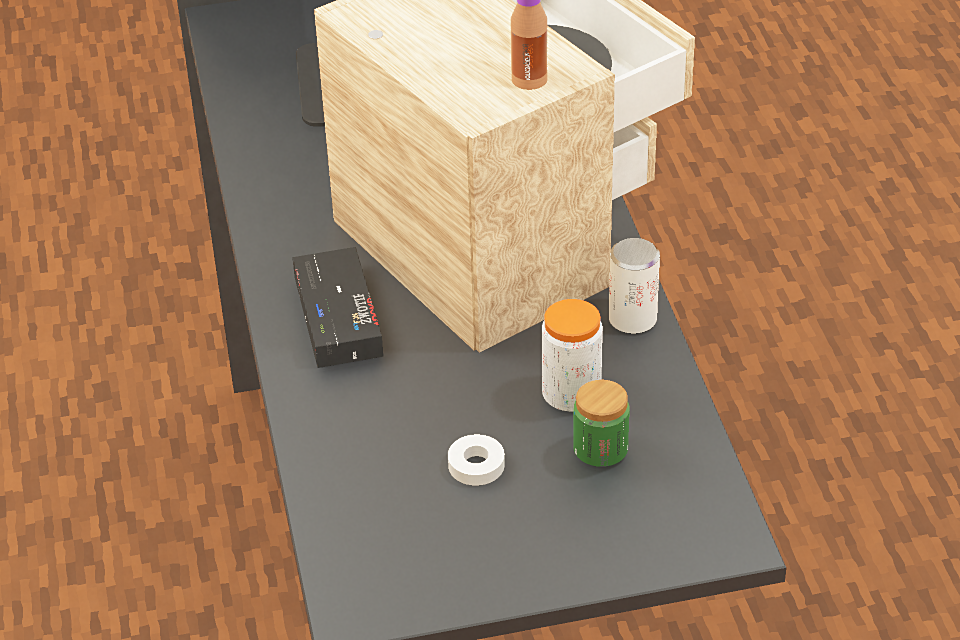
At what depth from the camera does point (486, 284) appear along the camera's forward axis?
269.4 centimetres

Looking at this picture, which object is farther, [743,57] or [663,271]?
[743,57]

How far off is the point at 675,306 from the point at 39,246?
1.361 metres

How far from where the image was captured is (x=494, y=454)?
2591 mm

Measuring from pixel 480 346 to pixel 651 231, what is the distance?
1.648 metres

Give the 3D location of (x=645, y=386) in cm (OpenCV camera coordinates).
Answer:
(21.9, 8.8, 270.5)

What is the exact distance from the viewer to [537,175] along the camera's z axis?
2636mm

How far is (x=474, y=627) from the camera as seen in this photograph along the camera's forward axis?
241.2 cm

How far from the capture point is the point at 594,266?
2812mm

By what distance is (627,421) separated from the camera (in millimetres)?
2565

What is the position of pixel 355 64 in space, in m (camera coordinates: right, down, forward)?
(-0.165, -0.339, 2.704)

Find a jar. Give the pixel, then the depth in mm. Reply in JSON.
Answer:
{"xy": [570, 351], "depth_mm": 2594}

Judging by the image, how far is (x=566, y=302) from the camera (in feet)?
8.616

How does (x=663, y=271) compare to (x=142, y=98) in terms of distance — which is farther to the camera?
(x=142, y=98)

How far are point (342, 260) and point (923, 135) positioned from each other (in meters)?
2.119

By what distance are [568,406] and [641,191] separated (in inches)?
72.85

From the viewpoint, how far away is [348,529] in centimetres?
252.7

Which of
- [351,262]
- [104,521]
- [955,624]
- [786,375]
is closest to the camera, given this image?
[351,262]
